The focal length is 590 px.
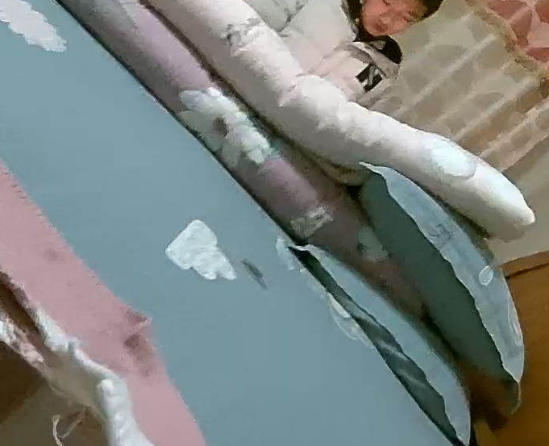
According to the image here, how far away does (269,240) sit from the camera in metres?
0.843

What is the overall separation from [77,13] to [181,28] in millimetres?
172

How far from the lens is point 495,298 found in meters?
0.922

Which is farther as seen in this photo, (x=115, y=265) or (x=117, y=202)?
(x=117, y=202)

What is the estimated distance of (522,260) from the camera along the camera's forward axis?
1547 millimetres

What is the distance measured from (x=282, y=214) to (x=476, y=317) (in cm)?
34.5

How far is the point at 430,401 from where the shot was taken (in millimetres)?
901

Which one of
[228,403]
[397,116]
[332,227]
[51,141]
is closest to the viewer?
[228,403]

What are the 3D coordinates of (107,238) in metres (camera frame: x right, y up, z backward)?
(-0.128, -0.010, -0.454)

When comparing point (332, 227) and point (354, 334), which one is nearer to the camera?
point (354, 334)

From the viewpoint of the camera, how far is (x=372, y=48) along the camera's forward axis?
158.7 cm

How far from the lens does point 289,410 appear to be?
49.8 cm

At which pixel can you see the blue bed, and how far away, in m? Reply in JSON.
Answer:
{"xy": [110, 179], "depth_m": 0.543}

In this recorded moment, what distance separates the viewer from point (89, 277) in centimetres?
38.1

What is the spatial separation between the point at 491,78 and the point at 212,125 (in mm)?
1698

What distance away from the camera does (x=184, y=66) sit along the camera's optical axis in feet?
3.061

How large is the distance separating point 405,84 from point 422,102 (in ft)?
0.303

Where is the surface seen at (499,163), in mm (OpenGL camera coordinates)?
(881, 261, -2246)
